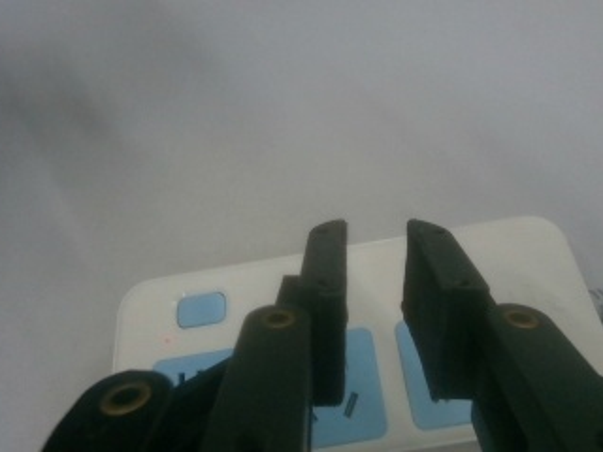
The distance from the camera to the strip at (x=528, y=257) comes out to 138 millimetres.
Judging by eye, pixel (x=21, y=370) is 186 millimetres from the camera.
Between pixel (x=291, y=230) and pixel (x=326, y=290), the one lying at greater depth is pixel (x=291, y=230).
